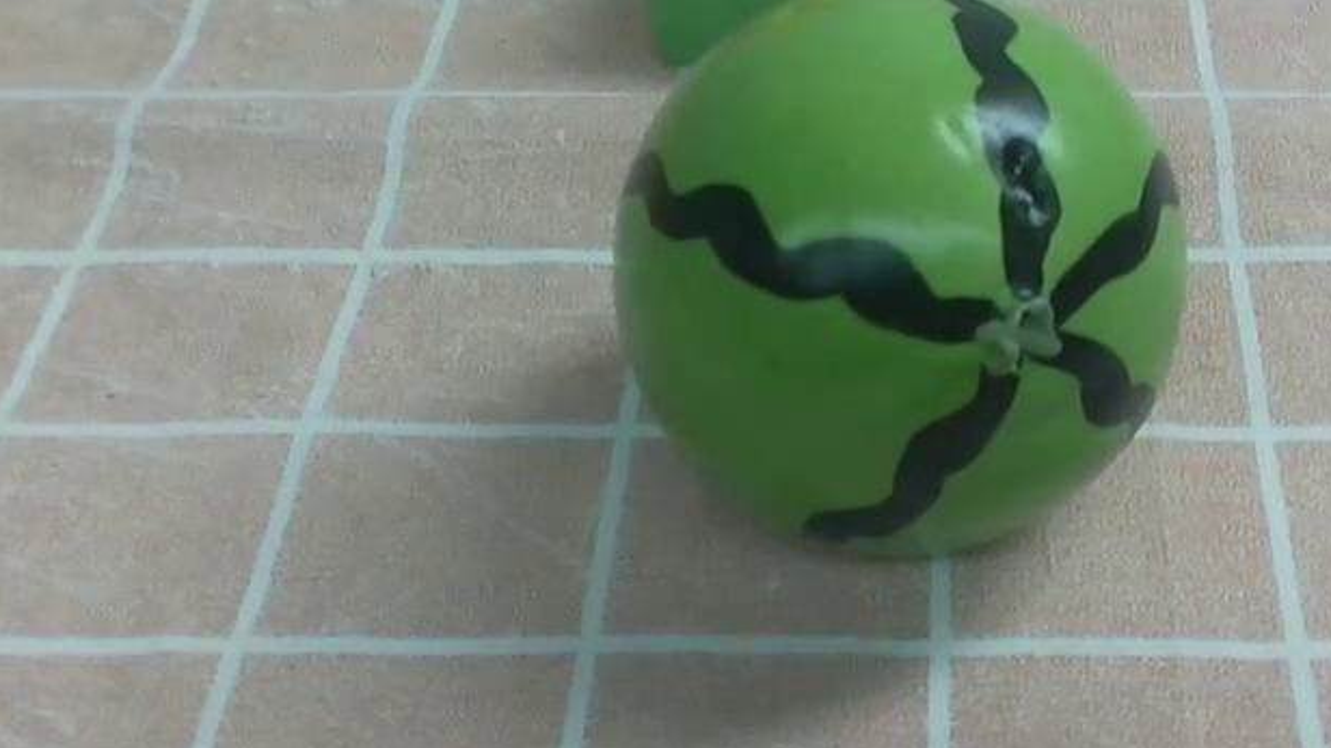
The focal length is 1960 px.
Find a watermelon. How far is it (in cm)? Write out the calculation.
Position in the image: (895, 232)
Opposite edges: (614, 268), (1185, 268)
Size in pixels = 1185 - 614 = 571 px
Real size ≈ 7.2 cm
Distance from the camera = focal length · real size / size in pixels = 1960 · 7.2 / 571 = 24.7 cm
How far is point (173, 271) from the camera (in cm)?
32.8
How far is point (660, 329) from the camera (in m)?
0.242
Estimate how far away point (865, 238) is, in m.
0.226
